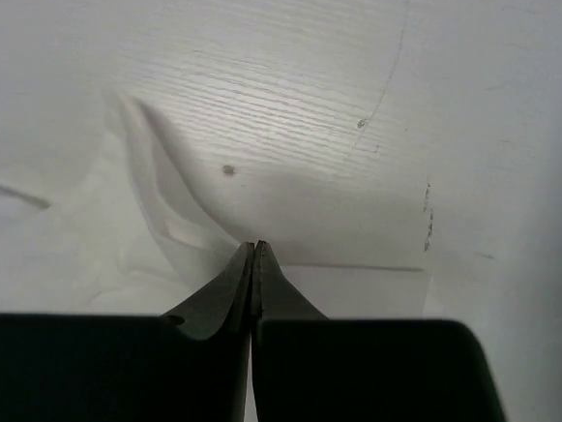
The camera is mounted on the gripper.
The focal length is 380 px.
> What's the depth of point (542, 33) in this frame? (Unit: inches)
Looks like 7.5 in.
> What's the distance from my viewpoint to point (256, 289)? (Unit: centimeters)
It's 9.7 cm away.
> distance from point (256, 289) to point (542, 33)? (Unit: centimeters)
roughly 19.8 cm
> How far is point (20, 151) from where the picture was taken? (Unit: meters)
The depth is 0.200 m.
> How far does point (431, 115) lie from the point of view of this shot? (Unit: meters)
Close to 0.195 m.
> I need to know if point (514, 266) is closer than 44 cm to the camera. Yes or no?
Yes
